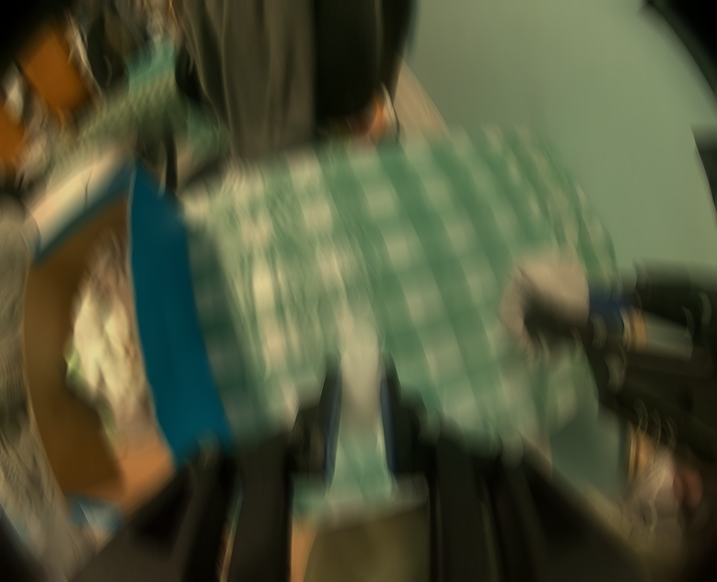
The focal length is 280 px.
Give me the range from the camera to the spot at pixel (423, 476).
0.066m
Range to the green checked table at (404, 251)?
0.274m
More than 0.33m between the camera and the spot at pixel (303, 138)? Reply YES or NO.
YES
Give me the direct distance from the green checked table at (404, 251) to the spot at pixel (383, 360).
0.111m
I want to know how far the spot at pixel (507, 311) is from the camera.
0.136m
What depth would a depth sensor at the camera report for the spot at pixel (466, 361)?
0.255m
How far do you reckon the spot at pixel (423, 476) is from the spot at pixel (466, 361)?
0.210m
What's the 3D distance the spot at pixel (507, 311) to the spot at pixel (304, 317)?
0.179m
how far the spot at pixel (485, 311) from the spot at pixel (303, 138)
0.486m
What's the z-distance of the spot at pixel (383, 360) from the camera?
0.251m
